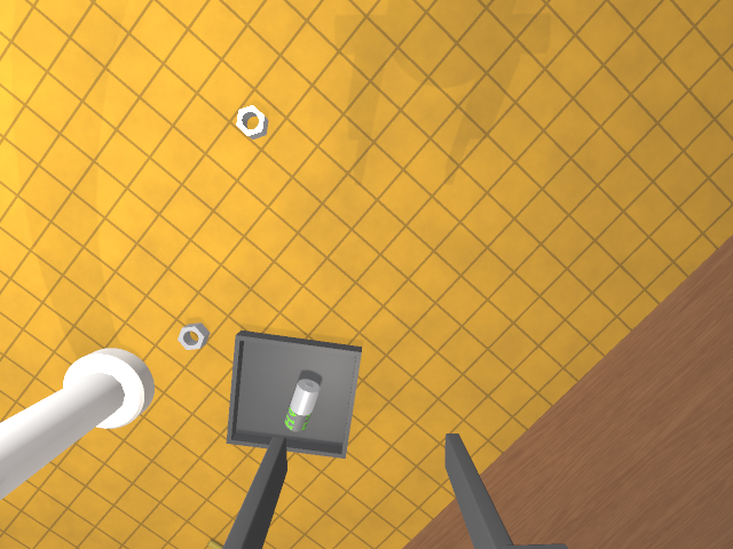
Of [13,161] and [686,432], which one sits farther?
[686,432]

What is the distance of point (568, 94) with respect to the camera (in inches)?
12.44

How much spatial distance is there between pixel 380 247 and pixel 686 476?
1833 mm

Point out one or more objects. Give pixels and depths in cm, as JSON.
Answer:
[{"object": "battery", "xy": [301, 405], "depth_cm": 33.7}, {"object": "tray", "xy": [274, 387], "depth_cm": 36.2}, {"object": "nut", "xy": [189, 341], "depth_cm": 34.9}]

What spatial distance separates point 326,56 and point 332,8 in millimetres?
43

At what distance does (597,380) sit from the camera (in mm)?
1220

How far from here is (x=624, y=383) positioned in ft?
4.011

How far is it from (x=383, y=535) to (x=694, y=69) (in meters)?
0.628

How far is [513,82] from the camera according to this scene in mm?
314

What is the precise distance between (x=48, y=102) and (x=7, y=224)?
13.8 centimetres

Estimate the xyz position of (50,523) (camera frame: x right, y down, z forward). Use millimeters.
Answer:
(-398, 315, 393)

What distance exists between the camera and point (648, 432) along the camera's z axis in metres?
1.256

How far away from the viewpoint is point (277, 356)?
1.168ft

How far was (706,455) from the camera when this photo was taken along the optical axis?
4.177ft

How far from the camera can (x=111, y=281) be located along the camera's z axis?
1.132 feet

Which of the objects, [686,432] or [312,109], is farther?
[686,432]

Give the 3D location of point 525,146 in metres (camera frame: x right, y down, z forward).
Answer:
(0.165, -0.133, 0.324)
